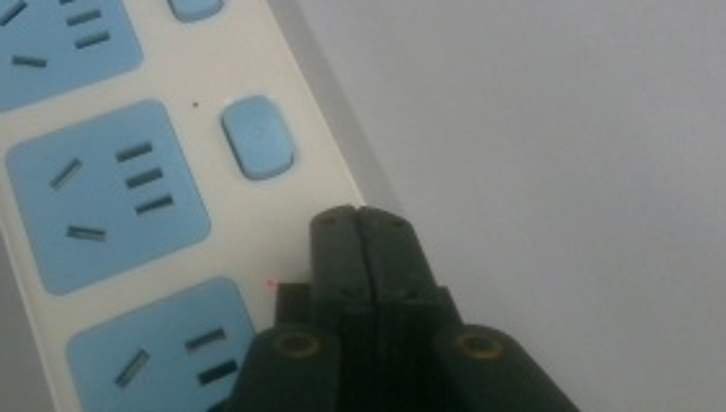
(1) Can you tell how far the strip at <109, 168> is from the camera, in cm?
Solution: Around 11.1 cm.
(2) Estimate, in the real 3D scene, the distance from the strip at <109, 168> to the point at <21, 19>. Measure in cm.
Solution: Around 4.2 cm.
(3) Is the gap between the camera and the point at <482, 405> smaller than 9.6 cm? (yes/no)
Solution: Yes.
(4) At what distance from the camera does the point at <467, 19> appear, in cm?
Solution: Around 17.3 cm.
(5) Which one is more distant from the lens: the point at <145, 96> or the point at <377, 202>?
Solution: The point at <377, 202>.
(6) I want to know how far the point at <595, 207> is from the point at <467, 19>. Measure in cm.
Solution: Around 6.6 cm.
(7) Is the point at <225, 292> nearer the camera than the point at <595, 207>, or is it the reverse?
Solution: The point at <225, 292>.
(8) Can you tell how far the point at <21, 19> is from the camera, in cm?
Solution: Around 11.9 cm.
